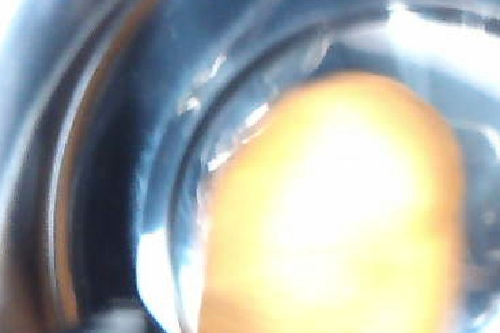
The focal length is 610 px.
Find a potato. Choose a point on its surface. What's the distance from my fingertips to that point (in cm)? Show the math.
Where the fingertips would meet: at (325, 316), depth: about 13.4 cm
Potato: at (324, 282), depth: about 11.4 cm
Forward = object depth - fingertip depth = 11.4 - 13.4 = -2.0 cm
Right of the fingertips: about 0.0 cm
Down from the fingertips: about -1.0 cm
Distance = sqrt(forward^2 + right^2 + down^2) = sqrt((-2.0)^2 + 0.0^2 + (-1.0)^2) = 2.2 cm
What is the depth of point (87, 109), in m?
0.144
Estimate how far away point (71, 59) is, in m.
0.135
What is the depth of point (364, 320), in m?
0.114
